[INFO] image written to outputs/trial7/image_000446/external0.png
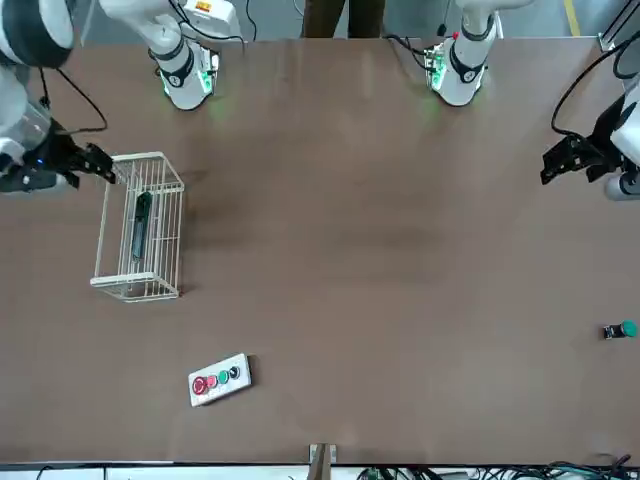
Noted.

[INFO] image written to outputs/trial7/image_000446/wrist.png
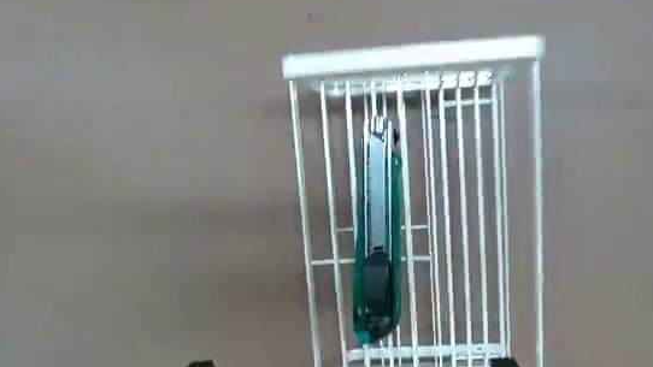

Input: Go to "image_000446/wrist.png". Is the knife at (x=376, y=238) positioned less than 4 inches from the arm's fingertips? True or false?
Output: False.
